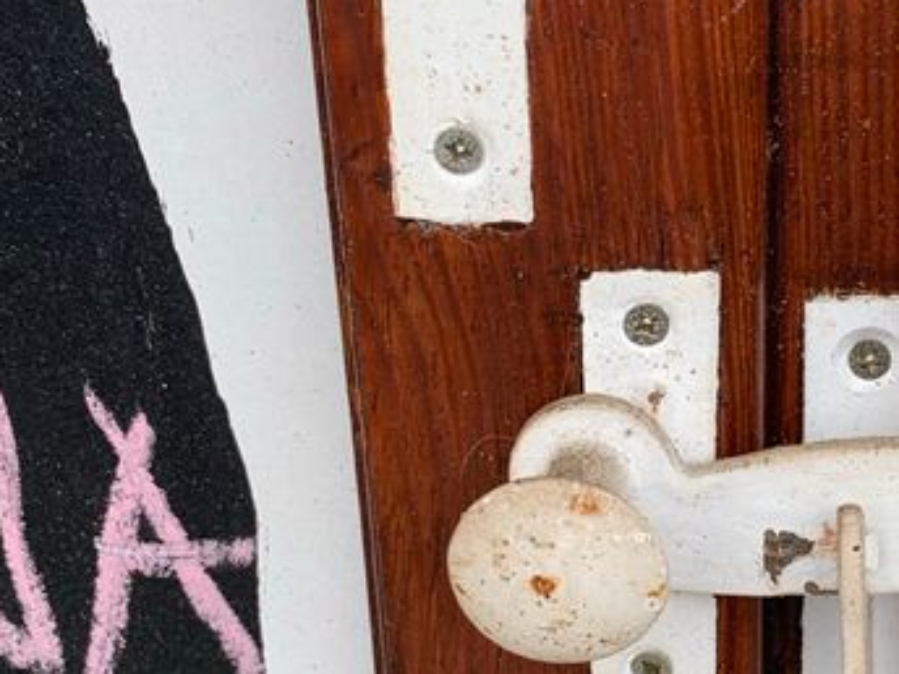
Looking at the picture, what's the actual width of the round latch knob @ [557, 570] in m? A rough figure will do. Number only.
0.03
Tell me the distance from the viewpoint to the white metal latch. I need it in m. A rough figure will do. Number only.
0.41
Checking: how far is the round latch knob @ [557, 570] from my camera right now in m? A rough figure will do. Number only.
0.39
